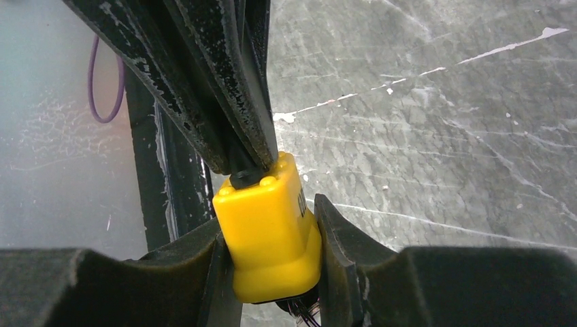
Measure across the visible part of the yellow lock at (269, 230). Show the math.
Actual span ≈ 3.5 cm
Edges: (258, 184), (285, 297)
Apparent span = √((285 - 258)² + (297 - 184)²) = 116 px
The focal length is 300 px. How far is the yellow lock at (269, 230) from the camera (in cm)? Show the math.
Depth = focal length · actual span / apparent span = 300 · 3.5 / 116 = 9.1 cm
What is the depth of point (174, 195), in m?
0.426
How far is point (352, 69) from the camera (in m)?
0.359
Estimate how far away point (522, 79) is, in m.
0.302
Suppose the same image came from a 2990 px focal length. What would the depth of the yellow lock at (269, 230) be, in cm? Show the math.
Depth = focal length · actual span / apparent span = 2990 · 3.5 / 116 = 90.2 cm
